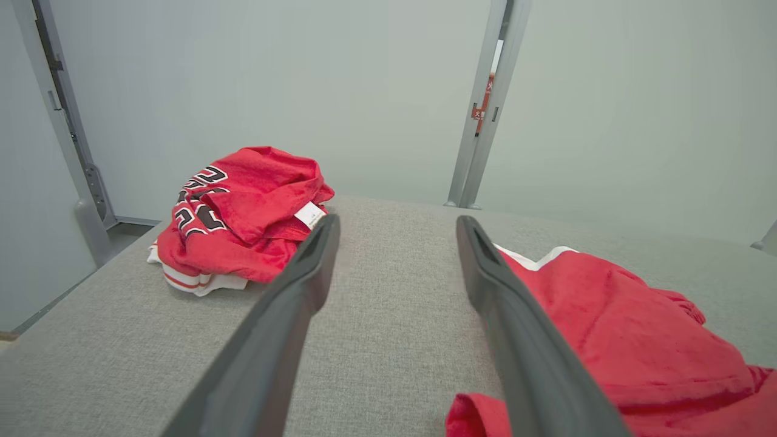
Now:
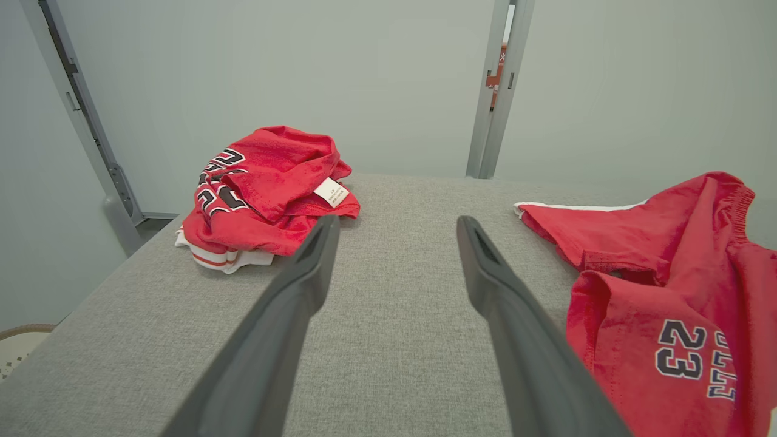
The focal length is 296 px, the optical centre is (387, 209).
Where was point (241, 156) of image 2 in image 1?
[224, 174]
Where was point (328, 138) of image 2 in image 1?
[313, 162]
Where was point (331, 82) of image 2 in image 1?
[321, 102]
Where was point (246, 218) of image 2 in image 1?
[223, 241]
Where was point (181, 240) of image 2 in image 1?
[153, 257]
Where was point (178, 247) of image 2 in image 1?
[150, 263]
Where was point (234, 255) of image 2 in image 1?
[207, 278]
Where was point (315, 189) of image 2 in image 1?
[296, 213]
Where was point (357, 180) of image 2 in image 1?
[340, 203]
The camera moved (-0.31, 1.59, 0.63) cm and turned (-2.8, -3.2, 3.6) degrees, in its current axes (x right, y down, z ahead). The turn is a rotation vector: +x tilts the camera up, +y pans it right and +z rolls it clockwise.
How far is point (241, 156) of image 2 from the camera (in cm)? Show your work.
Match in image 1: (224, 174)
Lens distortion: small
With the camera's turn undone = (224, 174) rotated by (2.8, 3.2, -3.6) degrees = (242, 170)
Parallax in y = 170 − 156 = 14 px
Pixels from centre = 170 − 209 = -39 px
Depth = (focal length × move down − pixels from centre × move ahead) / parallax = (296 × 1.59 − (-39) × 0.63) / 14 = (470.64 − (-24.57)) / 14 = 495.21 / 14 = 35.4 cm
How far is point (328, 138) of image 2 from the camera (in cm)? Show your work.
Match in image 1: (313, 162)
Lens distortion: small
With the camera's turn undone = (313, 162) rotated by (2.8, 3.2, -3.6) degrees = (327, 152)
Parallax in y = 152 − 138 = 14 px
Pixels from centre = 152 − 209 = -57 px
Depth = (focal length × move down − pixels from centre × move ahead) / parallax = (296 × 1.59 − (-57) × 0.63) / 14 = (470.64 − (-35.91)) / 14 = 506.55 / 14 = 36.2 cm
